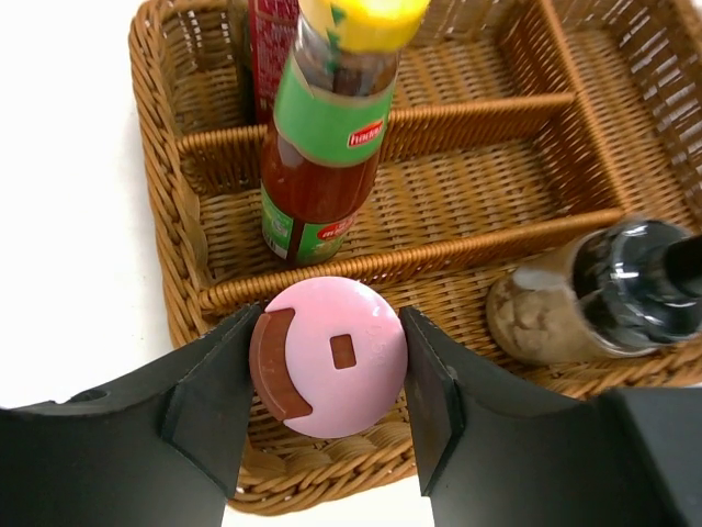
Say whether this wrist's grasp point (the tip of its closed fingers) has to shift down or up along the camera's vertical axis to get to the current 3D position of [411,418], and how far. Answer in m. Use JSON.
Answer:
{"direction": "down", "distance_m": 0.029}

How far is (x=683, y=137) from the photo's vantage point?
327mm

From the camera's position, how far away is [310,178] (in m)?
0.163

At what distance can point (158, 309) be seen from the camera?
263mm

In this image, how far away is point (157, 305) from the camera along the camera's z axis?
0.264 m

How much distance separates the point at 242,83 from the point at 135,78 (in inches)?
2.35

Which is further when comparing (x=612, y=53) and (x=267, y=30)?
(x=612, y=53)

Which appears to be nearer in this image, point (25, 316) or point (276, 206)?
point (276, 206)

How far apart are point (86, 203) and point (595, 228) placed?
0.325m

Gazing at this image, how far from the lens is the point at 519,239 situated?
25.4cm

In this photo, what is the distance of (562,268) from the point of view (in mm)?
215

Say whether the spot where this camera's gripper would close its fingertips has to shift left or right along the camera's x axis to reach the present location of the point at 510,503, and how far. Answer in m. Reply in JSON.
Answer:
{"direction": "right", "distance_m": 0.029}

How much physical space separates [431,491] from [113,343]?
0.722 feet

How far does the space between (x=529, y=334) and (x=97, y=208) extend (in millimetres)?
278

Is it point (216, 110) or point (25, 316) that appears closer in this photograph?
point (25, 316)

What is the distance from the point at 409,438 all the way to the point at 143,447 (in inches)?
6.64

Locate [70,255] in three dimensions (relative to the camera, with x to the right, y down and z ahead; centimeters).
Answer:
(-16.9, -0.9, 26.3)

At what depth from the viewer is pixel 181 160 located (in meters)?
0.233

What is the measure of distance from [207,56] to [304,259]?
0.525 feet

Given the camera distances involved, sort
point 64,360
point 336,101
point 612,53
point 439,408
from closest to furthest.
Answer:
point 439,408, point 336,101, point 64,360, point 612,53

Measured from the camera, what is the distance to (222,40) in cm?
28.0

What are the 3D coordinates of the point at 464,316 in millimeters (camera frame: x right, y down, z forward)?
(81, 31, 284)

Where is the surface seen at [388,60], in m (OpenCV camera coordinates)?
(0.012, -0.056, 0.114)

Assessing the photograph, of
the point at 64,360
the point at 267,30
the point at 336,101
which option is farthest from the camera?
the point at 64,360

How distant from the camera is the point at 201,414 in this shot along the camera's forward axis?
0.305 ft

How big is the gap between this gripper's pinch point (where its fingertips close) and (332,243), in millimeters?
85

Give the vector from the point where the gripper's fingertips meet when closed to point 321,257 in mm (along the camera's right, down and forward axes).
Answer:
(-7, -24, 97)
